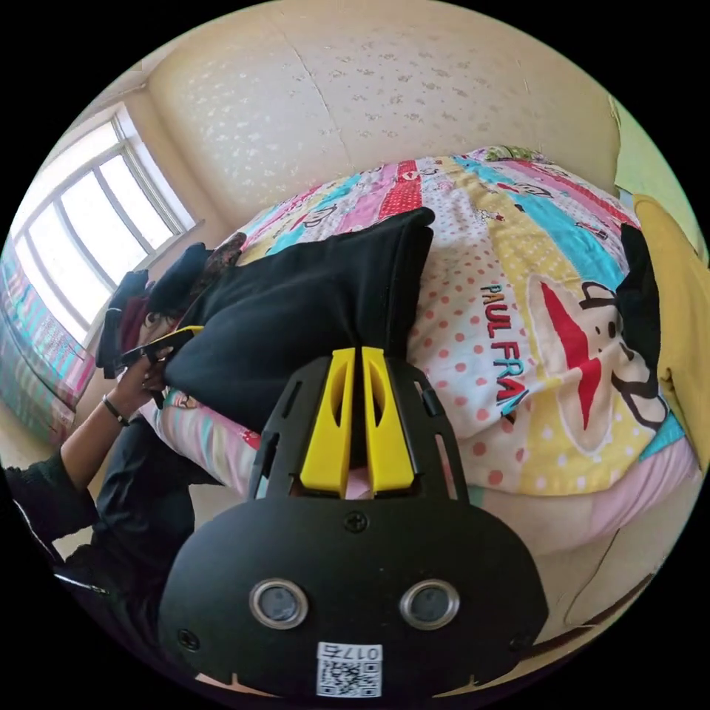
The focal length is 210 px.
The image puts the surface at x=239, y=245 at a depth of 0.541 m.
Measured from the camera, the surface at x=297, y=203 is 0.849 m away.
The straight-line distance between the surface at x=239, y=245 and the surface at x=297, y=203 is 0.534 m.
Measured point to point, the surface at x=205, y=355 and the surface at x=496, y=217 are 0.451 m apart.
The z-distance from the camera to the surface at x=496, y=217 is 0.234 m.
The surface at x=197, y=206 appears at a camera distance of 1.097 m.
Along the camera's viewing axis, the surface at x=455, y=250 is 0.206 m out.
